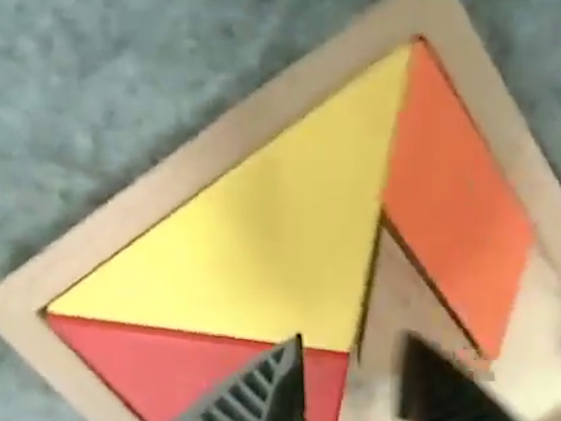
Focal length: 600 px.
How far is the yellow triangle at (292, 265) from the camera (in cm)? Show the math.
Physical span ≈ 4.5 cm
Edges: (226, 175), (350, 343)
Span in pixels = √((350 − 226)² + (343 − 175)²) = 209 px
Distance = focal length × physical span ÷ span in pixels = 600 × 4.5 ÷ 209 = 12.9 cm
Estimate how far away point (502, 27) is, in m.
0.124
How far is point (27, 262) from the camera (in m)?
0.141
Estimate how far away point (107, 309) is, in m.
0.131
